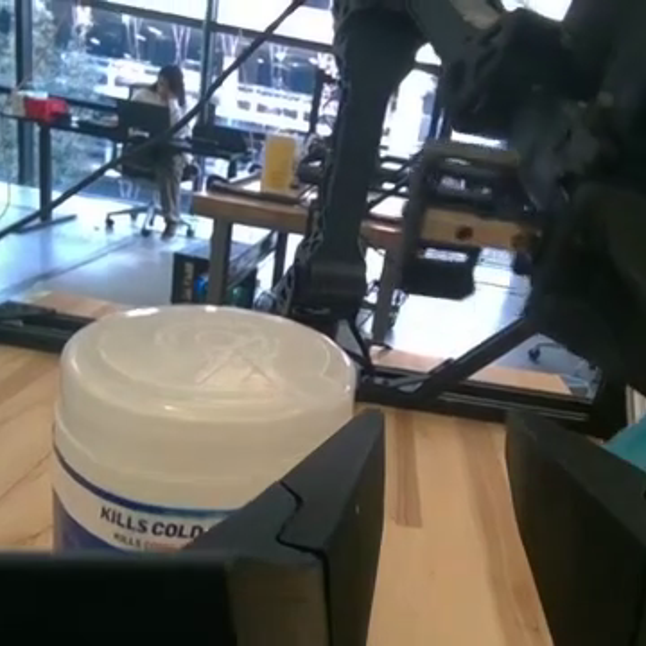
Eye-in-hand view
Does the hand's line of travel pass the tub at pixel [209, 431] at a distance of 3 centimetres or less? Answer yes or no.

no

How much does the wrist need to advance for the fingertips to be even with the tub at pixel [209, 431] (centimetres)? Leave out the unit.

5.7

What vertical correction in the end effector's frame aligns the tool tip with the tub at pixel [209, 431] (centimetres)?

down: 3.3

